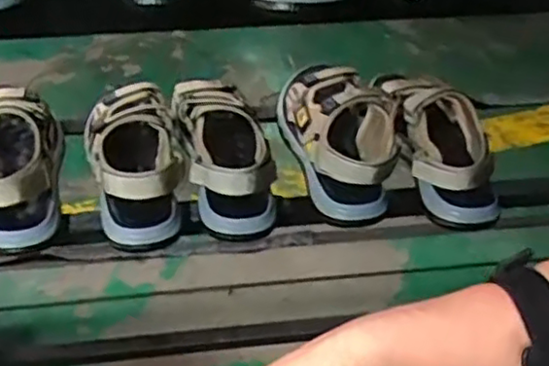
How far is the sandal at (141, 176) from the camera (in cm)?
78.3
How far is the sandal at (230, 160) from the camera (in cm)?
79.3
